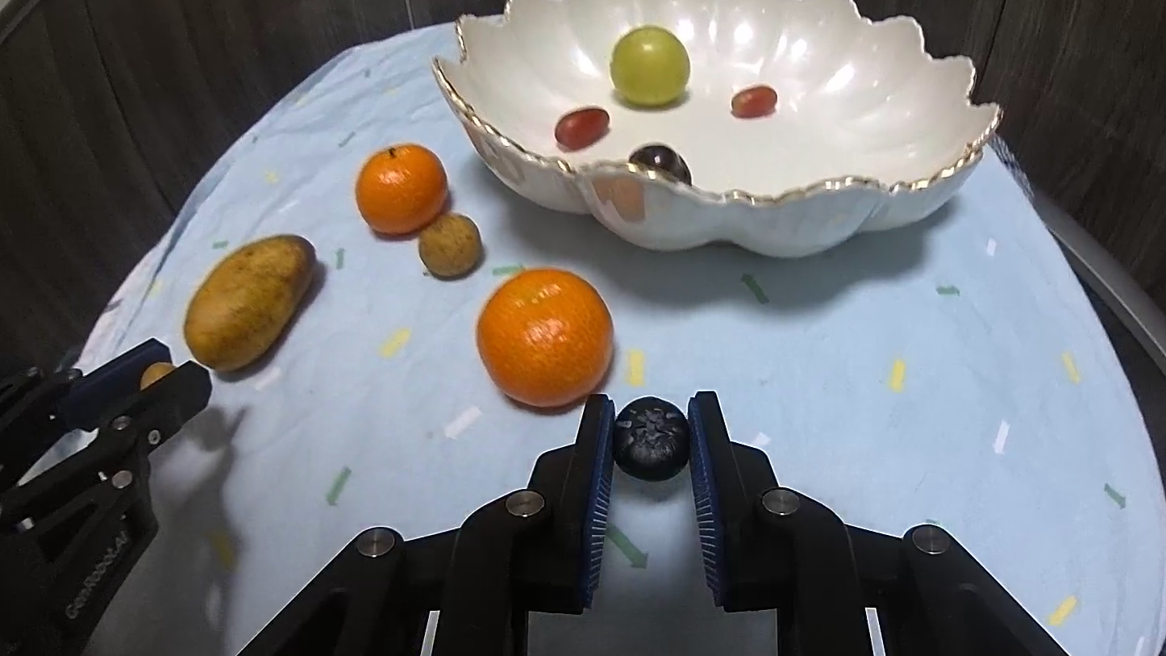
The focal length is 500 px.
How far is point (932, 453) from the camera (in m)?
0.143
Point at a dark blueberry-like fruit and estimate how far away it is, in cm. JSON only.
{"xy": [653, 439], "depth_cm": 11.4}
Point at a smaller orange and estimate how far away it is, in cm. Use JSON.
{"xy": [401, 190], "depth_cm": 20.1}
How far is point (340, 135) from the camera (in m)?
0.281
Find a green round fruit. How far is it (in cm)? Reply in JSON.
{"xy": [650, 66], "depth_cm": 26.1}
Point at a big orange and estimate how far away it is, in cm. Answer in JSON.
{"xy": [546, 338], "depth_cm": 14.3}
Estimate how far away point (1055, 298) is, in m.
0.184
